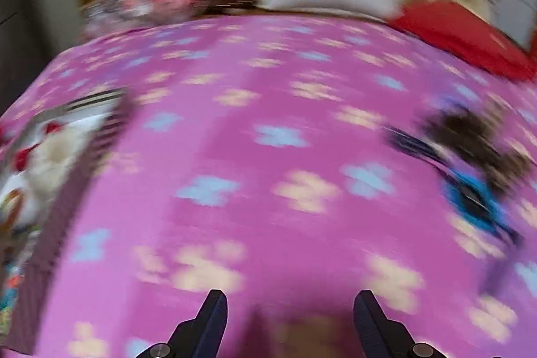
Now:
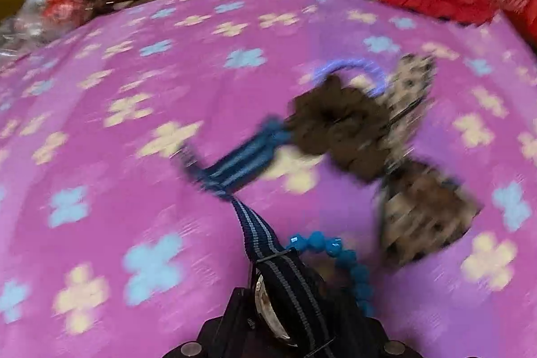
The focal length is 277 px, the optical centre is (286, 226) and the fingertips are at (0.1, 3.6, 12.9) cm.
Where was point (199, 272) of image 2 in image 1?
[406, 190]
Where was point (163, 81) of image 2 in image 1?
[334, 81]
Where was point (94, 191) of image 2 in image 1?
[307, 132]
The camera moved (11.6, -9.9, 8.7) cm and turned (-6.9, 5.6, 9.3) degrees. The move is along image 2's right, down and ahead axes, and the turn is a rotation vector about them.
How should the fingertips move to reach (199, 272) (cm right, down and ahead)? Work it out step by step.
In image 1: (406, 190)
Lens distortion: too large to triangulate
Depth by eye ~ 13.8 cm
Right of the camera ~ -4.5 cm
Down from the camera ~ 2.4 cm
Offset = (right, down, depth) - fingertips = (-4.5, 2.4, 13.8) - (0.1, 3.6, 12.9) = (-4.6, -1.2, 0.9) cm
Between the fingers? maybe
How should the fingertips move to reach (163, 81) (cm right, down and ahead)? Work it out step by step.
In image 1: (334, 81)
Lens distortion: too large to triangulate
Depth by eye ~ 21.3 cm
Right of the camera ~ -11.4 cm
Down from the camera ~ -13.5 cm
Offset = (right, down, depth) - fingertips = (-11.4, -13.5, 21.3) - (0.1, 3.6, 12.9) = (-11.5, -17.1, 8.4) cm
Between the fingers? no
